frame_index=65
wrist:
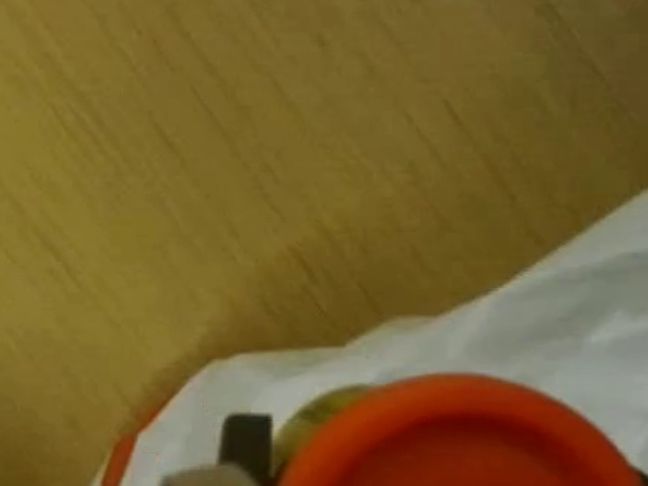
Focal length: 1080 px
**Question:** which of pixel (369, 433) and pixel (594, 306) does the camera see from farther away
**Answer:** pixel (594, 306)

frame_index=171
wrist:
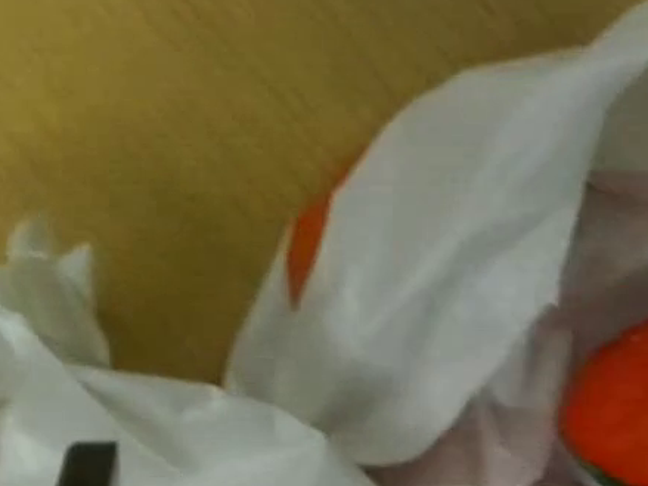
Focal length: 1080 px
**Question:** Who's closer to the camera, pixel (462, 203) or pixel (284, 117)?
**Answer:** pixel (462, 203)

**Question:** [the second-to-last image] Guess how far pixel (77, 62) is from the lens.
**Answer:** 303 millimeters

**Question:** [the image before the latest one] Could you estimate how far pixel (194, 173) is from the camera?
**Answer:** 303 millimeters

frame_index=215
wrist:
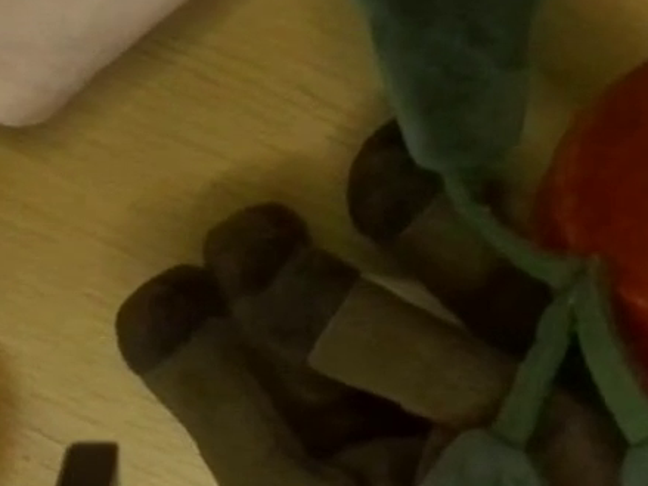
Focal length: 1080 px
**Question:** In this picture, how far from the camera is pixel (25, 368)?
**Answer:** 332 millimeters

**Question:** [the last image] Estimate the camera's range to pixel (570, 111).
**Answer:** 289 millimeters

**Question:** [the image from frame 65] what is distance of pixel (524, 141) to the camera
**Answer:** 297 millimeters

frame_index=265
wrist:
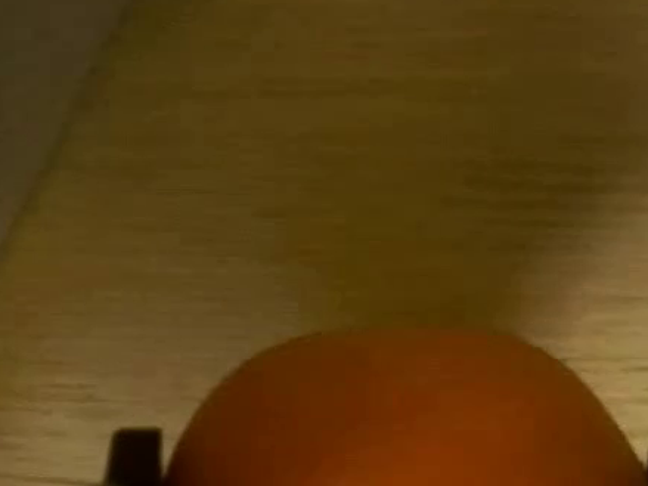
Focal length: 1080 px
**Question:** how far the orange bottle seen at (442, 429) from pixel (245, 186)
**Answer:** 100 millimeters

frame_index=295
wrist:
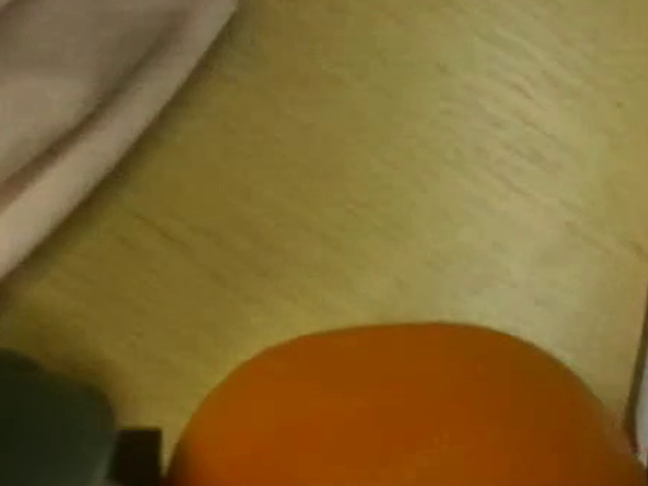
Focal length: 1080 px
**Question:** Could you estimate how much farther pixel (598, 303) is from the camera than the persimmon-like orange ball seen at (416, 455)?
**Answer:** 182 millimeters

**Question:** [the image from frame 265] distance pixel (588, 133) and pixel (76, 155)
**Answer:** 101 millimeters

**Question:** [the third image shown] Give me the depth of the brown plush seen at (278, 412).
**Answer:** 285 millimeters

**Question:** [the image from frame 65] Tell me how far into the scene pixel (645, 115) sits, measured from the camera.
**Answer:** 295 millimeters

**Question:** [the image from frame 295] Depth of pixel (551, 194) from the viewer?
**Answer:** 313 millimeters

